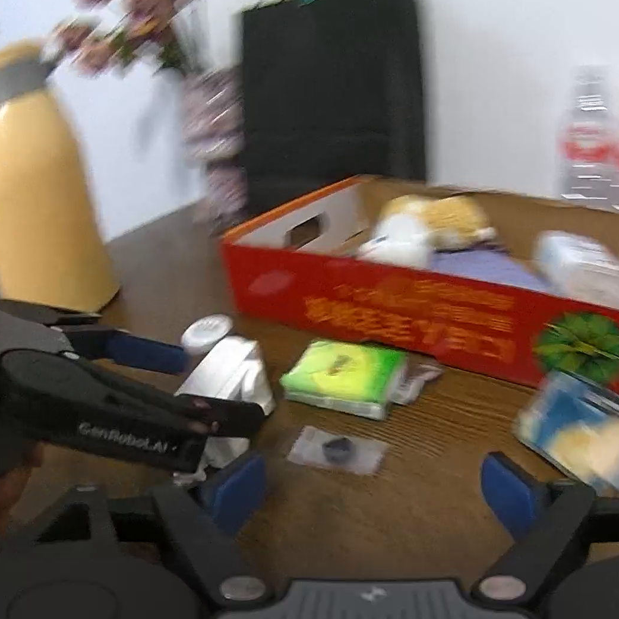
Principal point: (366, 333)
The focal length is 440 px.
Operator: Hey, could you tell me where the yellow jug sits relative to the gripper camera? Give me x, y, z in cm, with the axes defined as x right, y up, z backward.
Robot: (-31.5, 15.2, -30.9)
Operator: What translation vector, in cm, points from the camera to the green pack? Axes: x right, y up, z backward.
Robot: (-1.6, -1.4, -26.0)
